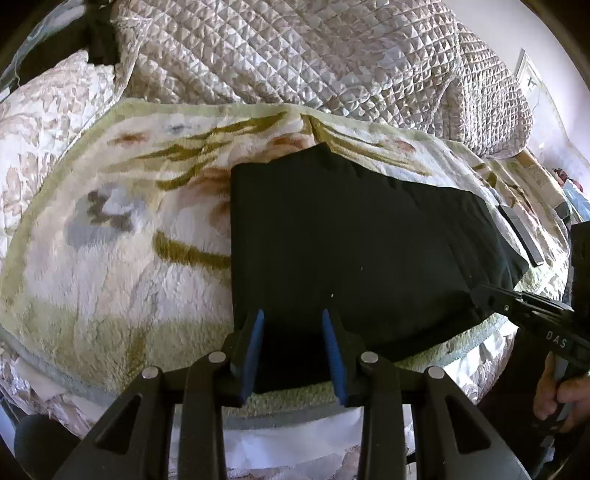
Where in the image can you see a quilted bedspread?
(313, 55)

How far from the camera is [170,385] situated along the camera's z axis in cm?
6.1

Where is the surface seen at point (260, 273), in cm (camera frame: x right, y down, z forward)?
(-2.2, 2.2, 14.6)

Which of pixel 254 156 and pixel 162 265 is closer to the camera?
pixel 162 265

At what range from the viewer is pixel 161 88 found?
342 millimetres

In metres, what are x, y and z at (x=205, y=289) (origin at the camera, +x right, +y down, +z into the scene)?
(-0.060, 0.032, 0.141)

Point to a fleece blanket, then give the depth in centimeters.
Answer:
(110, 259), 13.3 centimeters

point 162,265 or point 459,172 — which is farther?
point 459,172

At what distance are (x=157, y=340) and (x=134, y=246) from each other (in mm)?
80

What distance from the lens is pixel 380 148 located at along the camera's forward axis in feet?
1.222

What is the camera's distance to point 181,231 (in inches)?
6.82

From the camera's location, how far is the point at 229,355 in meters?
0.076

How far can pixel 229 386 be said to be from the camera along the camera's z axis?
0.062 meters

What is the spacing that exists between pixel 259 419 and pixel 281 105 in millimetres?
468

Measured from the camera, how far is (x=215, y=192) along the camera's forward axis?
0.215 metres

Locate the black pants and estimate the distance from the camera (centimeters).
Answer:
(350,236), 18.0 centimeters

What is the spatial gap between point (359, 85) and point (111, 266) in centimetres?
55.3

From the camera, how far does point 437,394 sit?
0.051 m

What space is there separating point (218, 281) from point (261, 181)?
10.2cm

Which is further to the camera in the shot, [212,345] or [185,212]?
[185,212]
